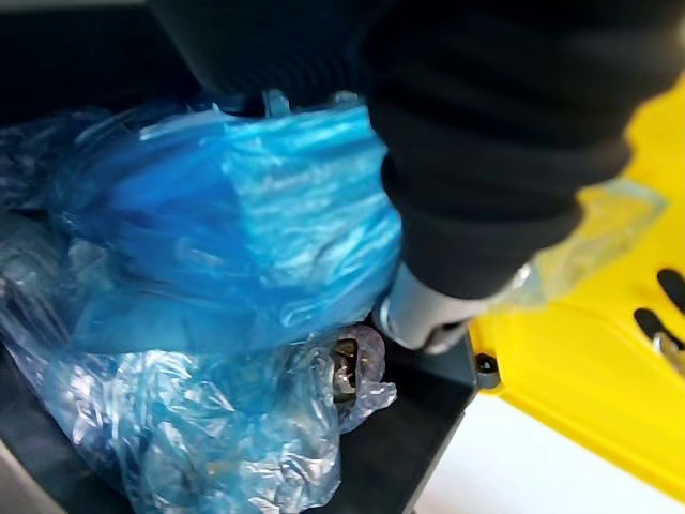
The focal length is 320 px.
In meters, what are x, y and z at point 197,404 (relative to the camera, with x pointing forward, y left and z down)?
(0.168, 0.080, 0.071)

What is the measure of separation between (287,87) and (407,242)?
48 millimetres

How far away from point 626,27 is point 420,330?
0.095 meters

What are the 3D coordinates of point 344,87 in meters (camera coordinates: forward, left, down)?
(0.071, 0.002, -0.039)

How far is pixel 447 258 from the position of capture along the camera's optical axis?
0.284 ft

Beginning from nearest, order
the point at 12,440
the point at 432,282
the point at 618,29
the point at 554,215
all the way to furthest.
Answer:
the point at 618,29, the point at 554,215, the point at 432,282, the point at 12,440

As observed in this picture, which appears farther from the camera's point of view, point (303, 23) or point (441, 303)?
point (441, 303)

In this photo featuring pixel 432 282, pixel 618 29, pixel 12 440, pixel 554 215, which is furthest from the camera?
pixel 12 440

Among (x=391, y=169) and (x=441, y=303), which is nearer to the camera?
(x=391, y=169)

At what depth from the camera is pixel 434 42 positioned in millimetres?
59

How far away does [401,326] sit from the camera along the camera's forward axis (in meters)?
0.123

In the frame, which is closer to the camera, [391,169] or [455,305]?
[391,169]

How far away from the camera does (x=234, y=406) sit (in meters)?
0.173

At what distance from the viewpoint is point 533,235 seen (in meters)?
0.069

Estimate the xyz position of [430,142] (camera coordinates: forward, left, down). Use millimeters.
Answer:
(65, -16, -25)

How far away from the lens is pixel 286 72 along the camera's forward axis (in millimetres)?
68

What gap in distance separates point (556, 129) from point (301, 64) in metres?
0.050

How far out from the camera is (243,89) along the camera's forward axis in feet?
0.234

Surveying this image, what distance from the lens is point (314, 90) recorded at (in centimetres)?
7.2

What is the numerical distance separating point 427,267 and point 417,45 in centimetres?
5.2

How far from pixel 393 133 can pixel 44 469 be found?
19.9 centimetres

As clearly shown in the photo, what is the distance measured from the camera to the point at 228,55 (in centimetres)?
6.5

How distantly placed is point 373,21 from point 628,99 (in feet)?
0.149
